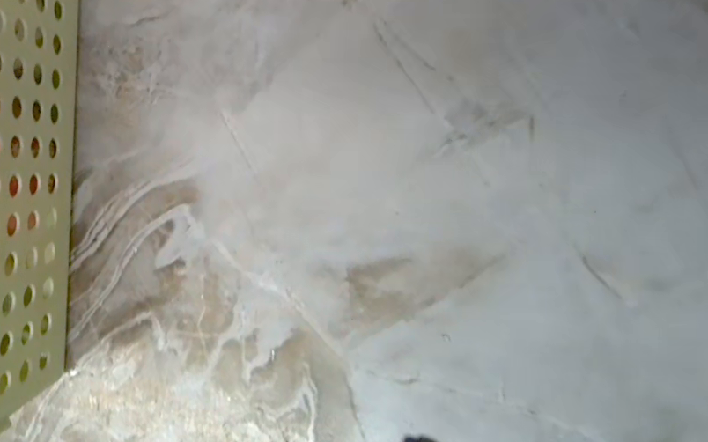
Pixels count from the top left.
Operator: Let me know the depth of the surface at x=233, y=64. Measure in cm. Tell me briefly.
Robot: The surface at x=233, y=64 is at a depth of 25.4 cm.
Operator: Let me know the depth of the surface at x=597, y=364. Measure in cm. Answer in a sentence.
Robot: The distance from the camera to the surface at x=597, y=364 is 25.3 cm.
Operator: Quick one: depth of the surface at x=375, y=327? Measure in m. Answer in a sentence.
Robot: Measured from the camera, the surface at x=375, y=327 is 0.258 m away.
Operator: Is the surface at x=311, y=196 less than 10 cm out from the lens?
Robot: no
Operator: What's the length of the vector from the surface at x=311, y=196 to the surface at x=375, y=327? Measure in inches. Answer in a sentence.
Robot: The direct distance between the surface at x=311, y=196 and the surface at x=375, y=327 works out to 2.1 in.
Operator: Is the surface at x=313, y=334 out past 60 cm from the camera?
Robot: no
